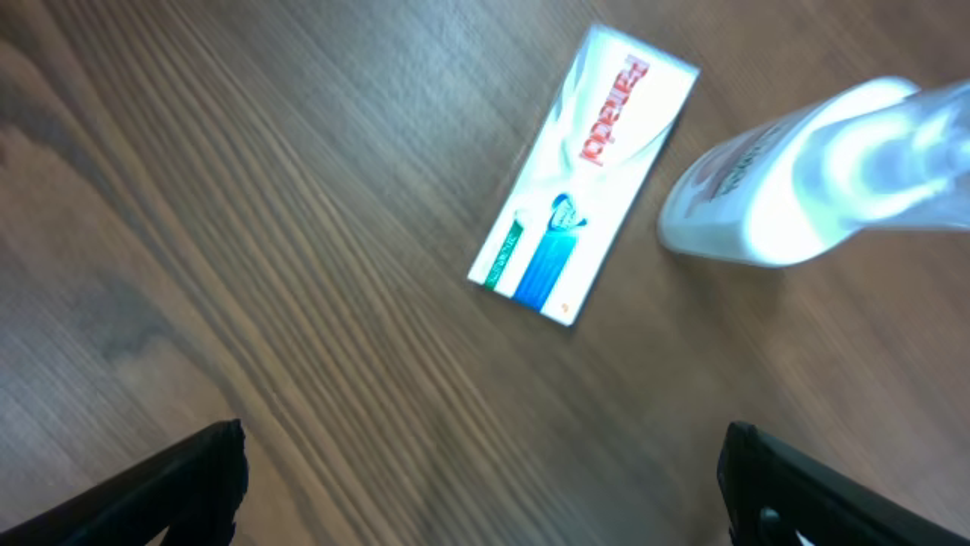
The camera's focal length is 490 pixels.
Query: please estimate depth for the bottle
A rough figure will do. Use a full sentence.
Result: The distance between the lens and the bottle is 12 cm.
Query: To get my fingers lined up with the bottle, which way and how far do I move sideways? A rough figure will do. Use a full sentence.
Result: For the fingers to line up with the bottle, the hand should shift 9 cm right.
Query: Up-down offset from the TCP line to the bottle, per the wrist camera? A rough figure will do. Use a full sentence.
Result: The TCP, moving up or down in the tool frame to center on the bottle, needs to go 4 cm up.
